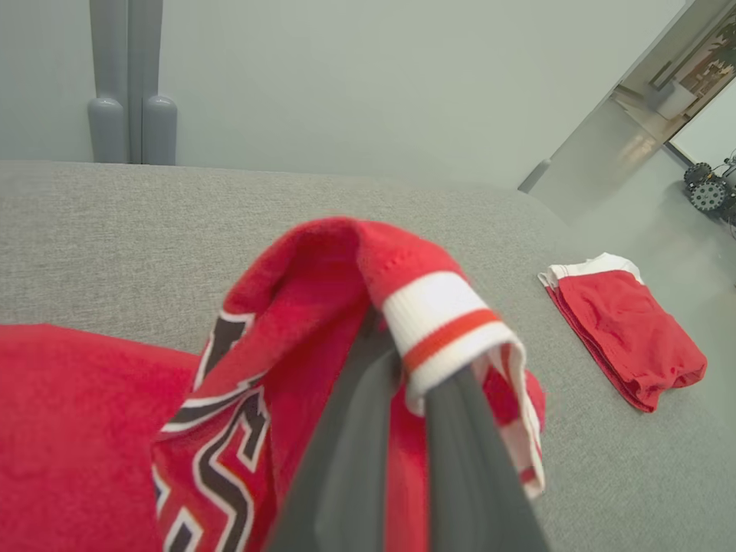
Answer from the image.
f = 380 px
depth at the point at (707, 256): 76 in
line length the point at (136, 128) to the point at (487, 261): 20 in
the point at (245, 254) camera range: 10 in
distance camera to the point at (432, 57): 25 in
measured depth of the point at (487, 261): 14 in
